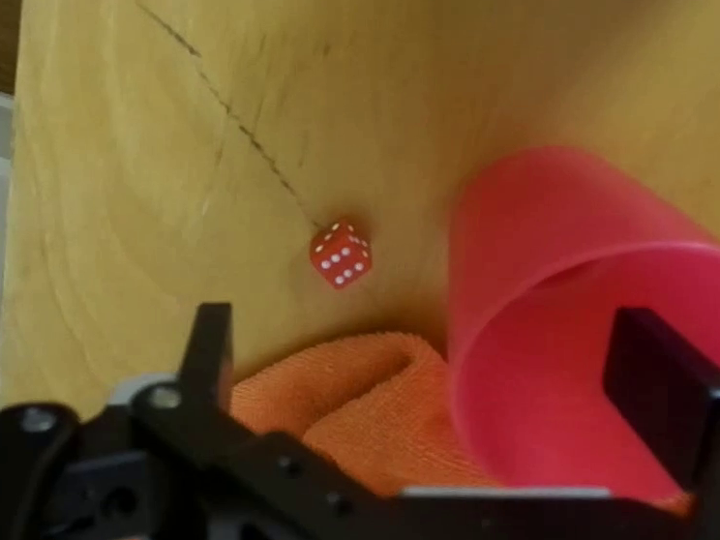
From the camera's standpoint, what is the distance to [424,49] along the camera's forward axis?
0.211 meters

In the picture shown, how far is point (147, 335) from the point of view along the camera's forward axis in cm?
26.1

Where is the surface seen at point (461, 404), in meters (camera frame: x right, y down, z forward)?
(0.023, 0.031, 0.170)

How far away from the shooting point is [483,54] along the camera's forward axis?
8.35 inches

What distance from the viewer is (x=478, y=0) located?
204mm

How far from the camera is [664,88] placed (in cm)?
22.0

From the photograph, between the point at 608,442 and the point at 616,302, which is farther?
the point at 616,302

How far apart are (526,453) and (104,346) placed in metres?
0.161

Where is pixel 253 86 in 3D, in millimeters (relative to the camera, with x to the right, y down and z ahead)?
(-33, -56, 214)

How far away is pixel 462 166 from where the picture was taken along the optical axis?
0.756 ft

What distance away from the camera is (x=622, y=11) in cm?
20.8

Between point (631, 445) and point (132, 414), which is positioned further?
point (631, 445)

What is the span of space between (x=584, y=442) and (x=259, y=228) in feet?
0.389

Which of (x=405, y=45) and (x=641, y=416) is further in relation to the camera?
(x=405, y=45)

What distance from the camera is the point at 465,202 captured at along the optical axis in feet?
0.746

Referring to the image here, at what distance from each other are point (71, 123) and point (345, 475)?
17.1cm

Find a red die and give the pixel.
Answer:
(341, 255)

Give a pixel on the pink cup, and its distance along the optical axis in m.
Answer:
[551, 205], 0.180 m

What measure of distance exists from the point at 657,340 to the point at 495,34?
105mm
